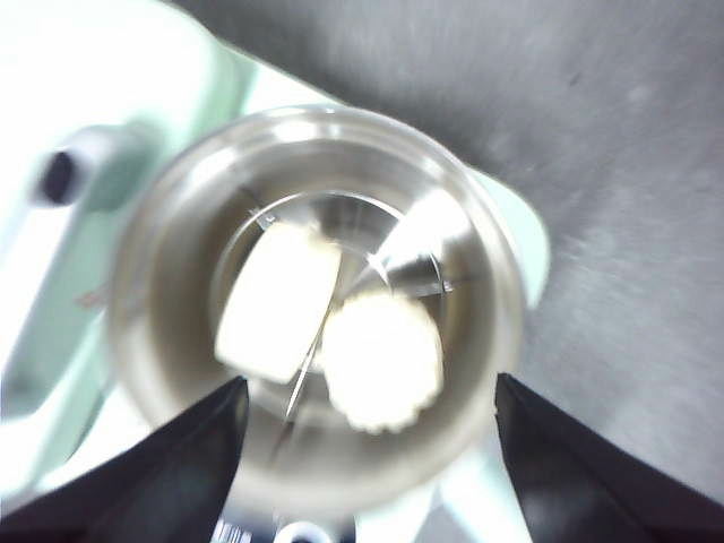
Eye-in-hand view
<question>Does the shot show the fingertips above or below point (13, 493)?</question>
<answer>Above</answer>
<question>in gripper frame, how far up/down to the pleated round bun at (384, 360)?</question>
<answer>Down by 3.5 cm</answer>
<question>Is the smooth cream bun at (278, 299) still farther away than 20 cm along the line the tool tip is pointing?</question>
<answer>No</answer>
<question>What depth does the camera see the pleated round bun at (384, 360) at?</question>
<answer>20.4 cm</answer>
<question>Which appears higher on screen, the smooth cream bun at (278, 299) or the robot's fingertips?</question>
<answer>The smooth cream bun at (278, 299)</answer>
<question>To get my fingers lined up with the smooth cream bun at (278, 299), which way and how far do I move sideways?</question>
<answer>Left by 3.7 cm</answer>
